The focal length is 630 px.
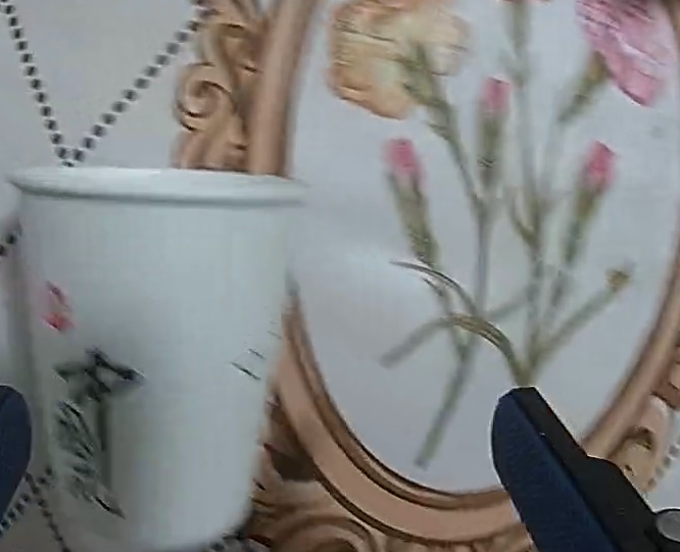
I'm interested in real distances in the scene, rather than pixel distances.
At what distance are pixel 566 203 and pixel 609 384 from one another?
0.216 feet

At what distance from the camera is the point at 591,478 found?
8.7 cm

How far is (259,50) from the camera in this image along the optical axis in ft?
0.603

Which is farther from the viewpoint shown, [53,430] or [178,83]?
[178,83]

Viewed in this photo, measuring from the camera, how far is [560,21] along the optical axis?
0.196 meters

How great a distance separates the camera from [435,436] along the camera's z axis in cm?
20.1

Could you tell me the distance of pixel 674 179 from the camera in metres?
0.207

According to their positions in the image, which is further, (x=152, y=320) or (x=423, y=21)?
(x=423, y=21)

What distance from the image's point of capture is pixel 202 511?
14.3 centimetres

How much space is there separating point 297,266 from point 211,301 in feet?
0.212

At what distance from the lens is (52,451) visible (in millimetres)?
139

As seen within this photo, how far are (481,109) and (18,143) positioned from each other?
0.485 feet

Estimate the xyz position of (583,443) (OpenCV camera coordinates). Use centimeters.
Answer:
(8.8, 6.0, 20.9)

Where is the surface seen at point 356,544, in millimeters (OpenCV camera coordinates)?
(8, 91, 201)

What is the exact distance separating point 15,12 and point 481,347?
187mm

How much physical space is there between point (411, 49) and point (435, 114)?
0.022 m

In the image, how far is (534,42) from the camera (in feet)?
0.641

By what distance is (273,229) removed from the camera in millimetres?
134

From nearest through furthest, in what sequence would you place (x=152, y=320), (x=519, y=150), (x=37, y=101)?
(x=152, y=320)
(x=37, y=101)
(x=519, y=150)

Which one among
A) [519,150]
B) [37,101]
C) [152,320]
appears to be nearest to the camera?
[152,320]

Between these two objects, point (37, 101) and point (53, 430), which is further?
point (37, 101)

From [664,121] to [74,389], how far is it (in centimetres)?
20.9

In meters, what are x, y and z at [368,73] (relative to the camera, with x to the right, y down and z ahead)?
(0.010, -0.062, 0.189)
